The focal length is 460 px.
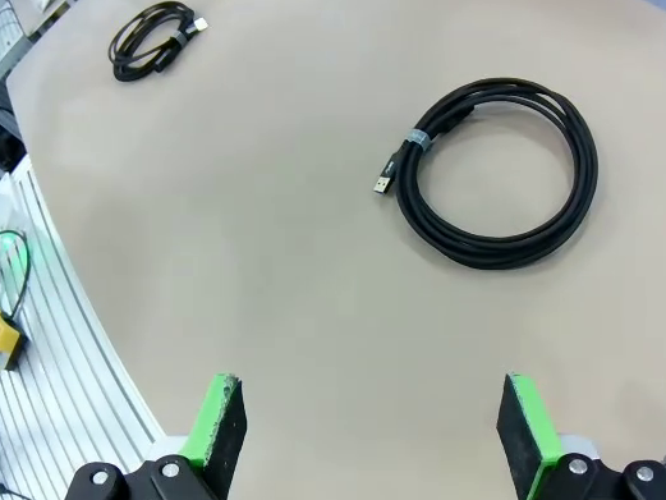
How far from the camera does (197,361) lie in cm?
34.9

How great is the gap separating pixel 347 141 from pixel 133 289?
236 millimetres

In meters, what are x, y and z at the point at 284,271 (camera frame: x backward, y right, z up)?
(-0.354, -0.038, -0.017)

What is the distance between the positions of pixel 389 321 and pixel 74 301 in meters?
0.547

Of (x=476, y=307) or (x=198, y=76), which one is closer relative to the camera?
(x=476, y=307)

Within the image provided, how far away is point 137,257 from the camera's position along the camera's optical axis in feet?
1.363

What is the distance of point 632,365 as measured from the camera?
243 mm

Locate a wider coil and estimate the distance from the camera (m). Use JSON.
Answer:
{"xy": [497, 173], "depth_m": 0.327}

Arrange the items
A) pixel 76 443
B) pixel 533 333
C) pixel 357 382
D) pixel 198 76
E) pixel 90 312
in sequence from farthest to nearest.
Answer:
pixel 90 312 > pixel 76 443 > pixel 198 76 > pixel 357 382 > pixel 533 333

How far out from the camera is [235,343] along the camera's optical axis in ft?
1.128

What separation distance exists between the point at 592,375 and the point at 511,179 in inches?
5.99

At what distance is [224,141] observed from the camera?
17.15 inches

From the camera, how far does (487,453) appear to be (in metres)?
0.255

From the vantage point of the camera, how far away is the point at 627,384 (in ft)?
0.788

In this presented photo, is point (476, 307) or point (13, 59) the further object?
point (13, 59)

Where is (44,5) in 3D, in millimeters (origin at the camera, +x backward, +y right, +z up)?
(-1395, -1162, 977)

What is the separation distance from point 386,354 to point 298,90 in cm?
26.8

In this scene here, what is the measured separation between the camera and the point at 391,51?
0.412 meters
